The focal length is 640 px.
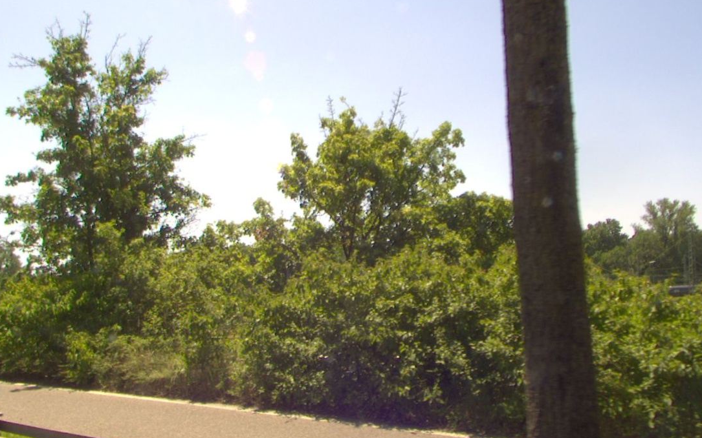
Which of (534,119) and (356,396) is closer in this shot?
(534,119)

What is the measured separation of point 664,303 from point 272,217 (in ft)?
18.9

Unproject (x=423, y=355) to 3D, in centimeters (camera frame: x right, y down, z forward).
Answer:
(72, 131, 631)

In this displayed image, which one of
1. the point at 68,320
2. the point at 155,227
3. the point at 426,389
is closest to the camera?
the point at 426,389

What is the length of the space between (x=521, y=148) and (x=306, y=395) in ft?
15.5

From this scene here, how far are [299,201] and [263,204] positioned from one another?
0.58 metres

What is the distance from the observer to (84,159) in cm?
1165

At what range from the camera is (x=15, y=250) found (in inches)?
524

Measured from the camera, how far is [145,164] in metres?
13.8

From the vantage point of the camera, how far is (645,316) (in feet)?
21.0

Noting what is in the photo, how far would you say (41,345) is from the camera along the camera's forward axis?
30.4 ft

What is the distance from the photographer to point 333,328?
22.4ft

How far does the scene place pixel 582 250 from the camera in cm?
257

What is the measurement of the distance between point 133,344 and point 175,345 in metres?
0.57

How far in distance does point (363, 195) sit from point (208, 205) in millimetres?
4028

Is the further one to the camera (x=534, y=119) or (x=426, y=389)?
(x=426, y=389)

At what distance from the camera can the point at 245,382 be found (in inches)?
281

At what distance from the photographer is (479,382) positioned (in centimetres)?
580

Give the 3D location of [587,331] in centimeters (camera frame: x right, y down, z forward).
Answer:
(93, 43, 253)

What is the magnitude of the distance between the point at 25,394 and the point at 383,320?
5.15m

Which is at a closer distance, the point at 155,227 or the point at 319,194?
the point at 319,194

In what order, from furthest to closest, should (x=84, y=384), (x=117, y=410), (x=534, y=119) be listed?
(x=84, y=384)
(x=117, y=410)
(x=534, y=119)

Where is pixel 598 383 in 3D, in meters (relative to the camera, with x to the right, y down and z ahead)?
(0.96, 0.62, 2.49)
